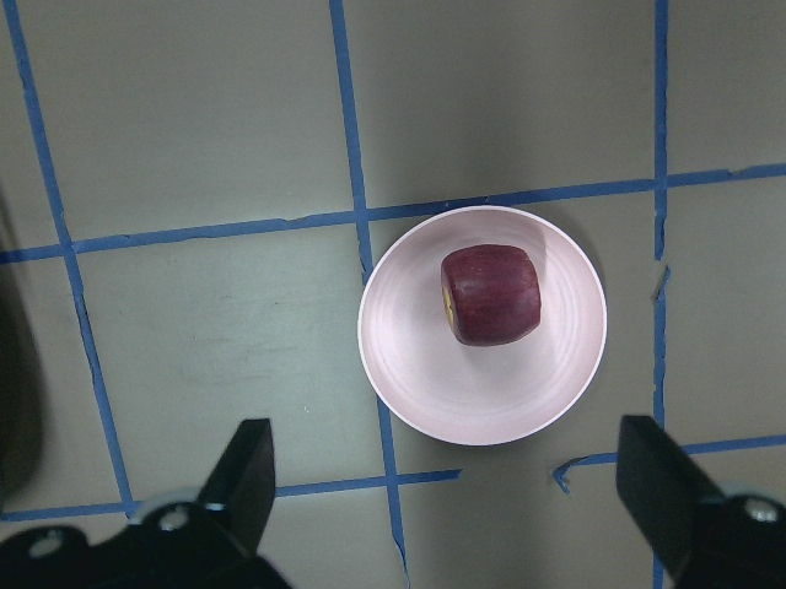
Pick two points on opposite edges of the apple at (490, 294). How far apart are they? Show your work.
True size: about 7.5 cm
Edges: (482, 243), (499, 344)
Size in the image = sqrt((499 - 482)^2 + (344 - 243)^2) = 102 px
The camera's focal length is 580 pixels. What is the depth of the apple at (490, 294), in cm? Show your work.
Distance = focal length * true size / size in the image = 580 * 7.5 / 102 = 42.6 cm
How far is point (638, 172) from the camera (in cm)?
45.8
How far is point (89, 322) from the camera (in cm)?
48.1
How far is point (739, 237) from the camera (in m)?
0.471
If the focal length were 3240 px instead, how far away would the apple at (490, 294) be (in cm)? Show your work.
Distance = focal length * true size / size in the image = 3240 * 7.5 / 102 = 238.2 cm
